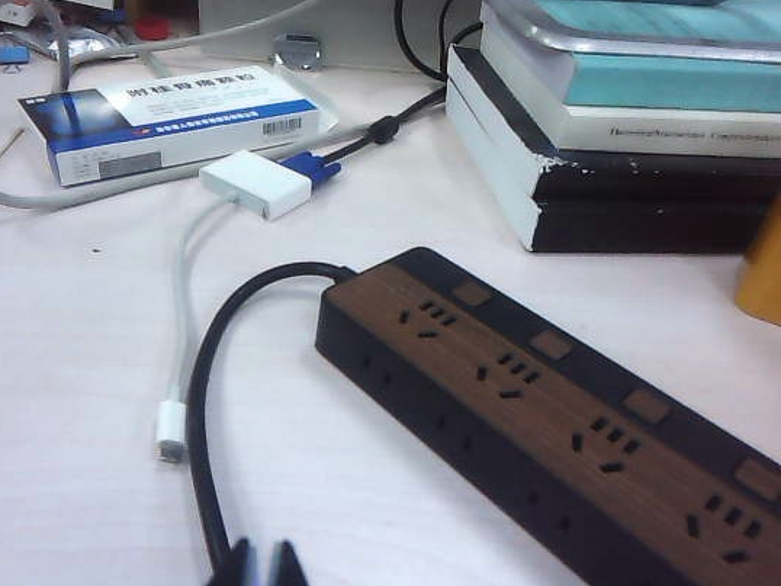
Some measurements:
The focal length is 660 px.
nearer to end effector the blue-and-white box at pixel (179, 119) vs the white adapter at pixel (257, 182)	white adapter
